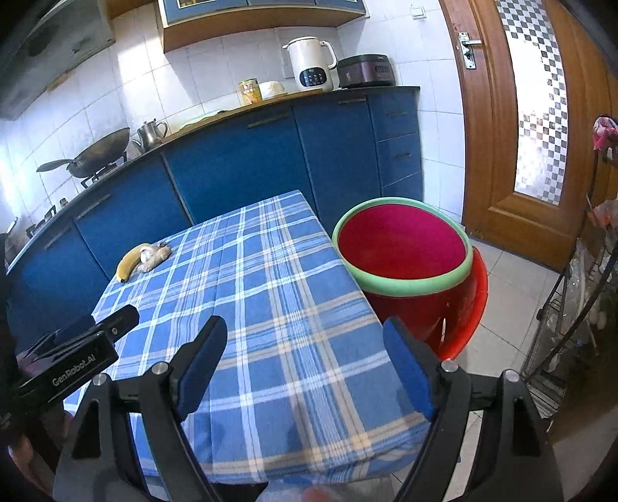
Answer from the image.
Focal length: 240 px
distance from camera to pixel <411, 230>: 18.5 in
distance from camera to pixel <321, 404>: 6.8 in
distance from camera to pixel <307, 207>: 19.5 in
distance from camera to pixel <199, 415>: 7.0 in
